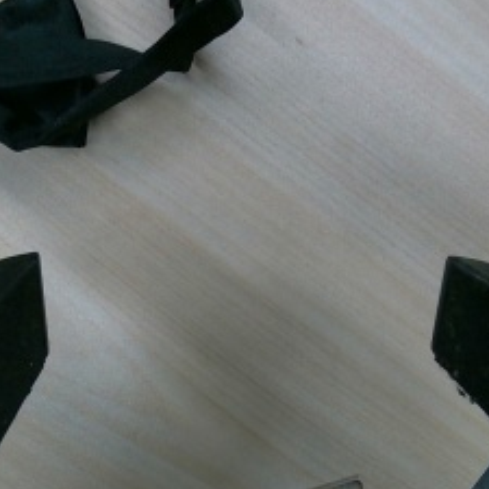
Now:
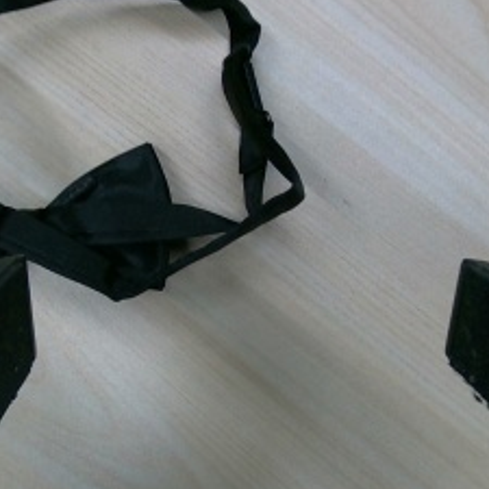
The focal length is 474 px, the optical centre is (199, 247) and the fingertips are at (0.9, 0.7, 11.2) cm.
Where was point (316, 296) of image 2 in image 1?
[266, 154]
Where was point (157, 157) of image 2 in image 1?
out of view
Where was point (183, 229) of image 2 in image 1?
[96, 65]
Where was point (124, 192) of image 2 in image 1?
[28, 29]
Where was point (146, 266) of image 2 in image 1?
[54, 111]
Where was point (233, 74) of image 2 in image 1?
out of view
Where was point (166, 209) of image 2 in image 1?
[77, 45]
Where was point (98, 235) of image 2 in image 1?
out of view
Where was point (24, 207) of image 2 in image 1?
out of view
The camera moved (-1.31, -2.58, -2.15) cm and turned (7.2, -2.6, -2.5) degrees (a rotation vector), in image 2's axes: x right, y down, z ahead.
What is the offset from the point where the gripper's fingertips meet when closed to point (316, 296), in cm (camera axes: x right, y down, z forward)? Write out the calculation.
Match in image 1: (266, 154)
Lens distortion: small
Corrected for the turn = (266, 154) rotated by (-7.2, 2.6, 2.5) degrees = (290, 218)
Shift in y = 218 - 296 = -78 px
Pixels from centre = 218 - 247 = -29 px
Depth = (focal length * move down - pixels from centre * move ahead) / shift = (474 * (-2.58) - (-29) * (-2.15)) / (-78) = (-1222.92 - 62.35) / (-78) = -1285.27 / (-78) = 16.5 cm
Right of the camera = (x - centre x) * depth / focal length = (316 - 199) * 16.5 / 474 = 4.1 cm
Down from the camera = (y - centre y) * depth / focal length = (296 - 247) * 16.5 / 474 = 1.7 cm
Offset = (right, down, depth) - fingertips = (4.1, 1.7, 16.5) - (0.9, 0.7, 11.2) = (3.2, 1.0, 5.3) cm
Between the fingers? no
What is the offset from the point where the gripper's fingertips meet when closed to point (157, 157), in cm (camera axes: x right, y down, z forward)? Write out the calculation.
Match in image 1: out of view, so can't triangulate
Depth by eye: about 16.0 cm
Right of the camera = (x - centre x) * depth / focal length = (157 - 199) * 16.0 / 474 = -1.4 cm
Down from the camera = (y - centre y) * depth / focal length = (157 - 247) * 16.0 / 474 = -3.0 cm
Offset = (right, down, depth) - fingertips = (-1.4, -3.0, 16.0) - (0.9, 0.7, 11.2) = (-2.3, -3.7, 4.8) cm
Between the fingers? no
